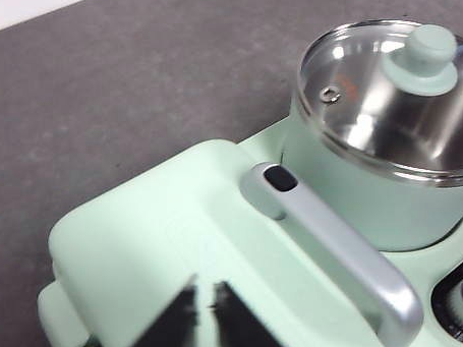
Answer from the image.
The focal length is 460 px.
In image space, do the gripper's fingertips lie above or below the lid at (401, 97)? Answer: below
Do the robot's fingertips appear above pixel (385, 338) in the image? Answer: yes
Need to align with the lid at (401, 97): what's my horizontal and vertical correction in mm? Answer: 131 to the right, then 17 up
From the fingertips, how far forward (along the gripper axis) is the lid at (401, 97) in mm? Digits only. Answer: 212
